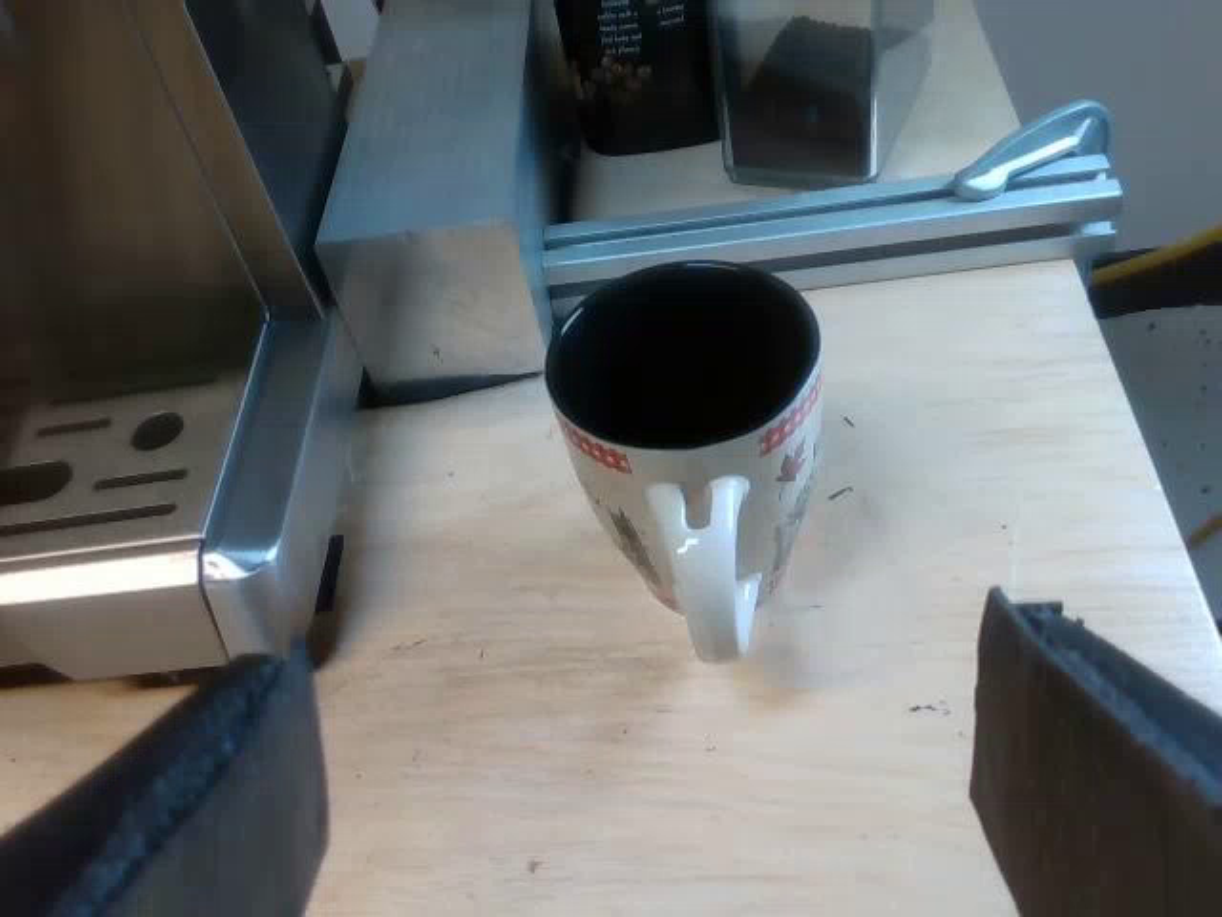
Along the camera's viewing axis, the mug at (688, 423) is 40.3 centimetres out.
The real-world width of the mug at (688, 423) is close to 7.4 centimetres.
